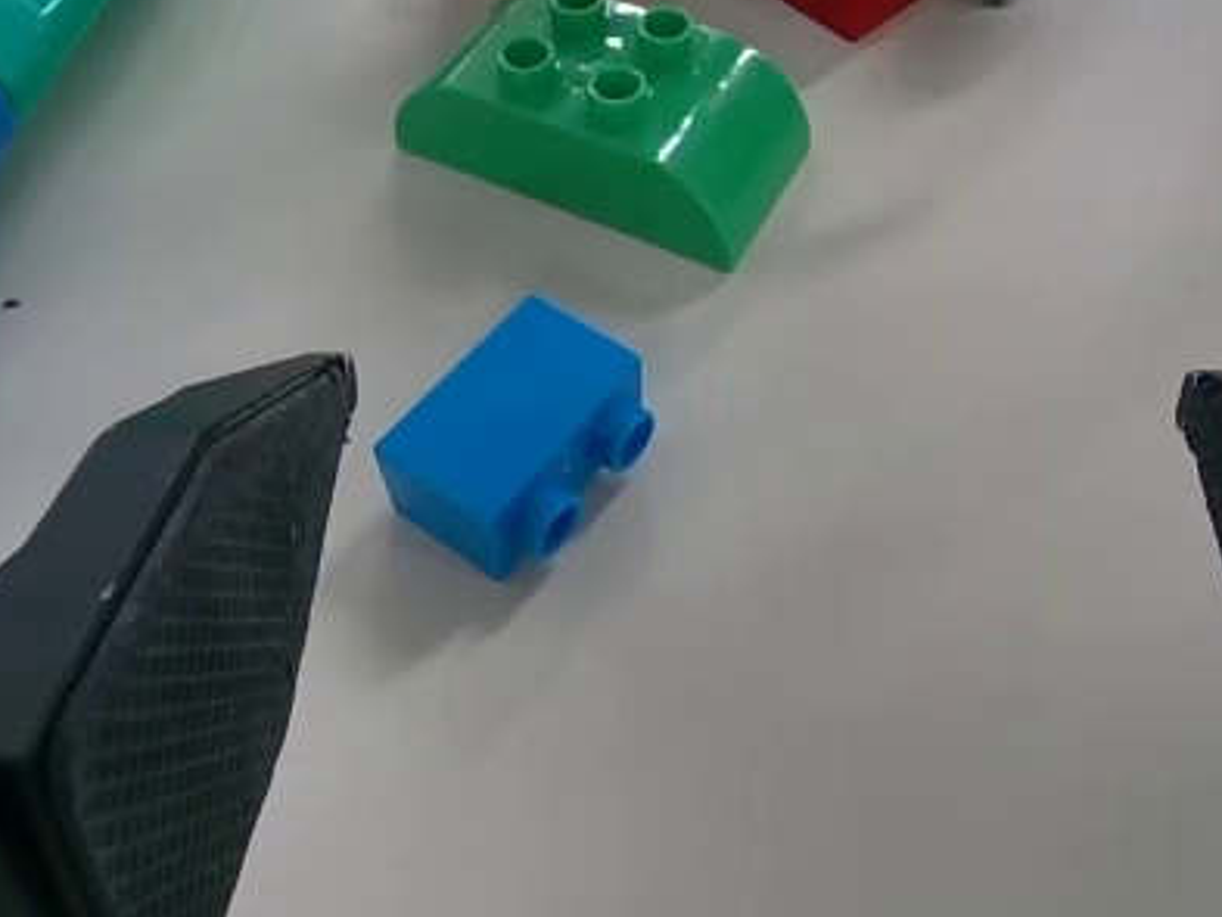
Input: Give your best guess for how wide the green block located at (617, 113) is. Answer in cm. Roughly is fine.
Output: 3
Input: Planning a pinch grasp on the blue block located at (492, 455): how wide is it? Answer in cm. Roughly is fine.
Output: 2
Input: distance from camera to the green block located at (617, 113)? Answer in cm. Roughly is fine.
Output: 18
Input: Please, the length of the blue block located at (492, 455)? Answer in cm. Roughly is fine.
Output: 3
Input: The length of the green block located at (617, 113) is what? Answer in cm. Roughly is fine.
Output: 6
